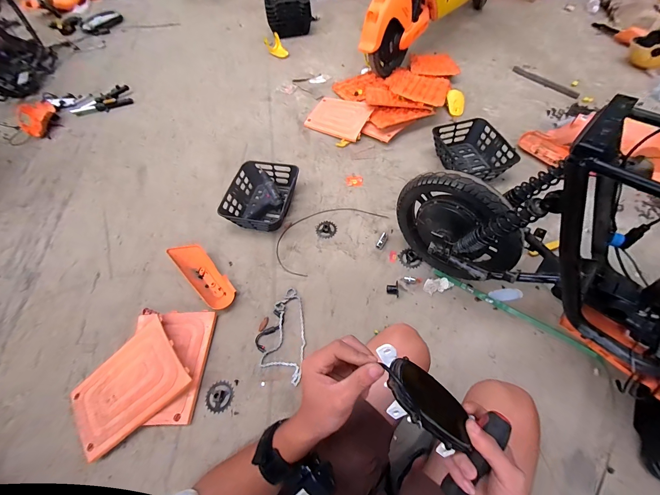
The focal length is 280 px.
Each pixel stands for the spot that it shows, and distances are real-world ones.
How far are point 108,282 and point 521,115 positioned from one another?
2079 mm

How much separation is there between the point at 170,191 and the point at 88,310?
59.0cm

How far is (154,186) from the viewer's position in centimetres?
134.4

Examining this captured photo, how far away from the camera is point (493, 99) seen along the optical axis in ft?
5.10

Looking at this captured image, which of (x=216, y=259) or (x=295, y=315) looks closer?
(x=295, y=315)

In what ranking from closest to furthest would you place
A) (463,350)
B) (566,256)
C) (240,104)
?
(566,256), (463,350), (240,104)

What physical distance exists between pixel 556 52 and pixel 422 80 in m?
0.98

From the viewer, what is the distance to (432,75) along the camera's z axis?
1.61m

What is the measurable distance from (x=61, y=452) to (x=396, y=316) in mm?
1079

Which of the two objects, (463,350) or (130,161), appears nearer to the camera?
(463,350)

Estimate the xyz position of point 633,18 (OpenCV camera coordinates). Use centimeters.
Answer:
(190.6, -143.9, 175.1)

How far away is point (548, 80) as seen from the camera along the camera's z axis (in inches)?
63.34

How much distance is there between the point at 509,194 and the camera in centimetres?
76.1

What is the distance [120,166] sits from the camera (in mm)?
1409

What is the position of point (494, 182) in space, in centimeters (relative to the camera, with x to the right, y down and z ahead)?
(72.7, -29.0, 123.1)

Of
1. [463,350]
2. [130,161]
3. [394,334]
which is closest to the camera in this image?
[394,334]

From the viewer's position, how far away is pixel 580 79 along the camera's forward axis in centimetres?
156.5

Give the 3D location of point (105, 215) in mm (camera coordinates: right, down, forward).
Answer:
(-996, -143, 1236)

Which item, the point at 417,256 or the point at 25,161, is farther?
the point at 25,161

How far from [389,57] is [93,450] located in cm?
214.4

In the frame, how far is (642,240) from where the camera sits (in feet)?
3.53

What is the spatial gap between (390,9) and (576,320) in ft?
5.17

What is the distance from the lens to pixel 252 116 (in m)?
1.58
